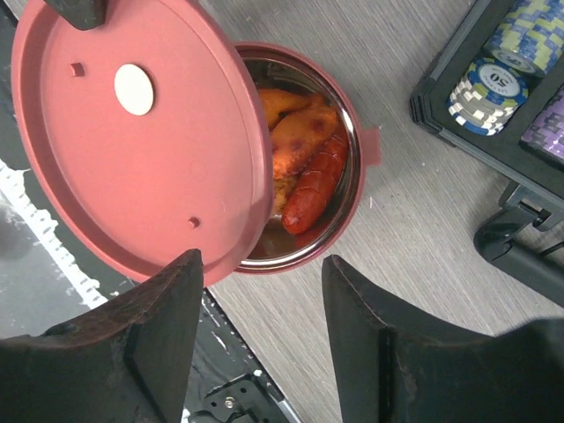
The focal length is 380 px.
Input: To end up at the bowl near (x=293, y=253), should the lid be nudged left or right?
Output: right
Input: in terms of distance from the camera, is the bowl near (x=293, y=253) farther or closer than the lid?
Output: farther
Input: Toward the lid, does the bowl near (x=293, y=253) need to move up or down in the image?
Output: up
